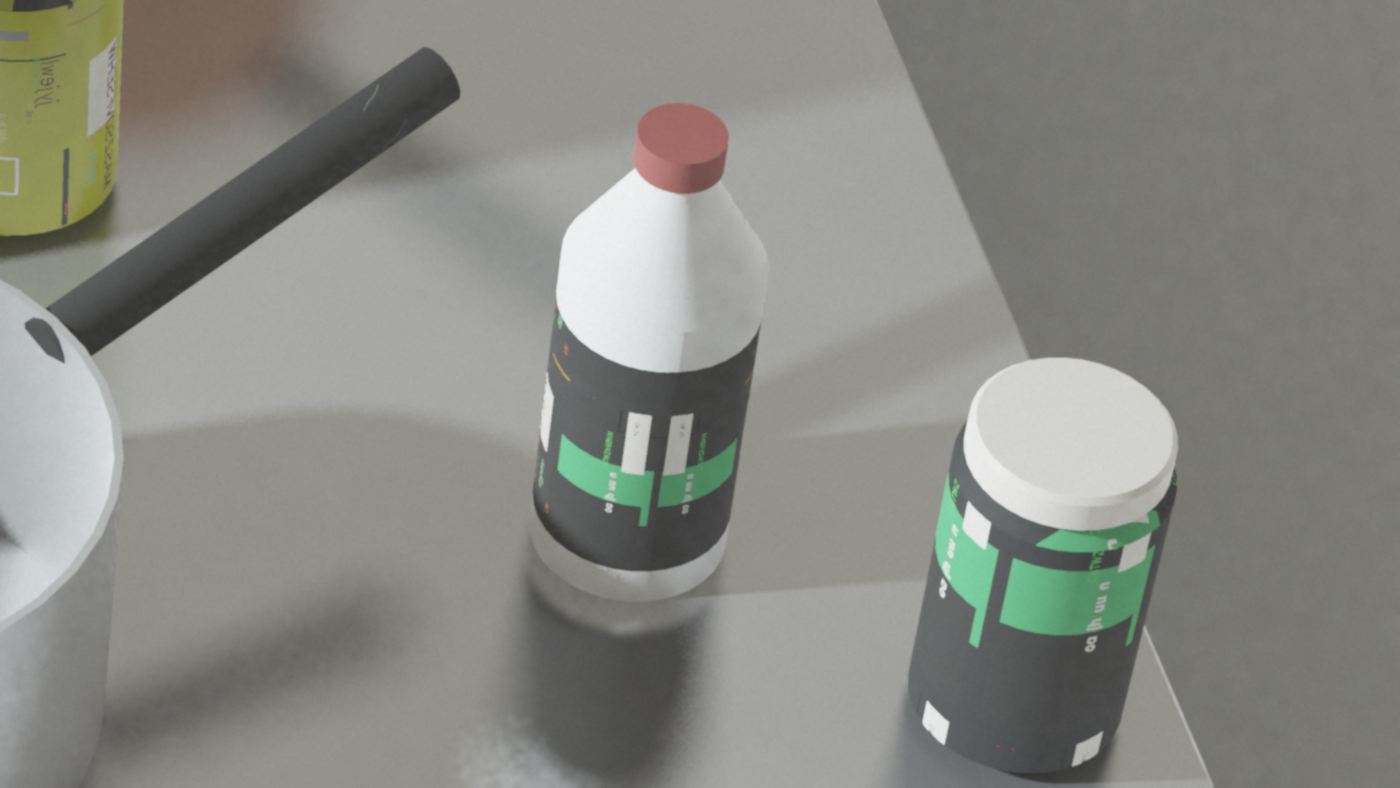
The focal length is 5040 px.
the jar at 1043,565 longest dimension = 0.14 m
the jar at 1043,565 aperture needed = 0.07 m
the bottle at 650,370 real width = 0.07 m
